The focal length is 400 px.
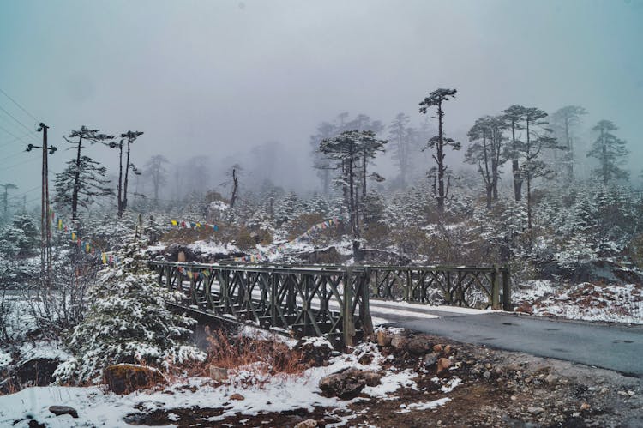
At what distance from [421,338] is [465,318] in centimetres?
332

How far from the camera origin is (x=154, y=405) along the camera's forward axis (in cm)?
598

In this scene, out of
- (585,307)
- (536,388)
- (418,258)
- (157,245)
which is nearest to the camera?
(536,388)

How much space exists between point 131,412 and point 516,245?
26039 mm

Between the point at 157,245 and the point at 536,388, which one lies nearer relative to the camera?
the point at 536,388

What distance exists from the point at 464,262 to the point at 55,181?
3682 cm

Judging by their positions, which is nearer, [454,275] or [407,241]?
[454,275]

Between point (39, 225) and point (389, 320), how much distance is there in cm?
4617

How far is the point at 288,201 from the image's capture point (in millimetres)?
49594

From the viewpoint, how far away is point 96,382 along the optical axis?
27.3ft

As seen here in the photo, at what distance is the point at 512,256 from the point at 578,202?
33.7ft

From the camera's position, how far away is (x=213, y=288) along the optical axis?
80.7ft

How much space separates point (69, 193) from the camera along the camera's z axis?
39438 mm

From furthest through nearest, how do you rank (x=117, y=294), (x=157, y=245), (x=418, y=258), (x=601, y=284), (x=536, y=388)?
(x=157, y=245)
(x=418, y=258)
(x=601, y=284)
(x=117, y=294)
(x=536, y=388)

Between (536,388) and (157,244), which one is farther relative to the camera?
(157,244)

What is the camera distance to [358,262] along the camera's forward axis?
30484mm

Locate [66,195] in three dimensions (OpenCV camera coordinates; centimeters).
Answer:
(-2462, -182, 3856)

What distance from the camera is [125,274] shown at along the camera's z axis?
11594 millimetres

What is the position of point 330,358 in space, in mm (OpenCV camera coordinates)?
(212, 3418, 9422)

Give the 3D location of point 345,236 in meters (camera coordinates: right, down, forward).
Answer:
(2.19, 2.07, 37.06)

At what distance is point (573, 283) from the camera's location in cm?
2197

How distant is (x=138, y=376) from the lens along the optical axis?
276 inches

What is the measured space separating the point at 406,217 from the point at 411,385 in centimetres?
3258
